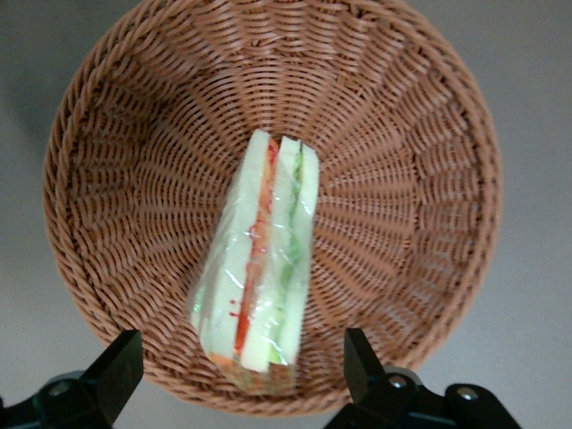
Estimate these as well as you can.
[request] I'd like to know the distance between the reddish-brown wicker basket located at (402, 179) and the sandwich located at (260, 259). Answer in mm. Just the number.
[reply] 141
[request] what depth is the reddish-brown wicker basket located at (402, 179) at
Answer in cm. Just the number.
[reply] 26.4
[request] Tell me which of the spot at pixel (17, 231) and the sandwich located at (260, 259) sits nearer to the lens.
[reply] sandwich located at (260, 259)
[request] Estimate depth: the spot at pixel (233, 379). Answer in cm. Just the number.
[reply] 24.3
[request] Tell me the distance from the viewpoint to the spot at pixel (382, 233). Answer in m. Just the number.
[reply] 0.267
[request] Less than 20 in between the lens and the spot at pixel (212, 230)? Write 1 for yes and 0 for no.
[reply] 1
